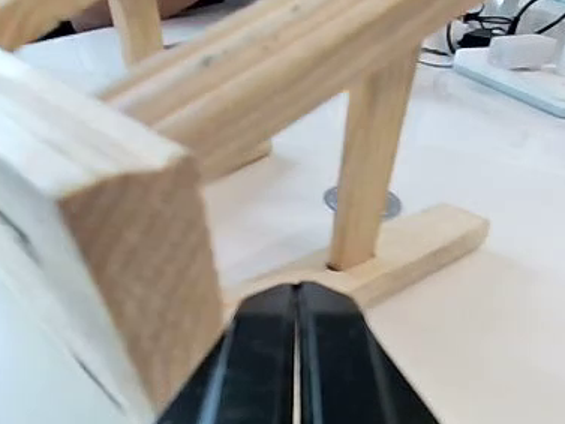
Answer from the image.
Prompt: nearer the camera? the spot at pixel (x=415, y=420) or the spot at pixel (x=391, y=259)
Response: the spot at pixel (x=415, y=420)

Prompt: nearer the camera? the spot at pixel (x=372, y=282) or the spot at pixel (x=502, y=57)
Response: the spot at pixel (x=372, y=282)

Prompt: nearer the camera? the spot at pixel (x=360, y=238) or the spot at pixel (x=242, y=138)
Response: the spot at pixel (x=242, y=138)

Prompt: So is the spot at pixel (x=379, y=250) further from the camera than 60 centimeters, would you say?
Response: no

Prompt: Judging from the image, how far is the spot at pixel (x=502, y=57) from the spot at pixel (x=379, y=250) (centimetres)?
Response: 45.5 centimeters

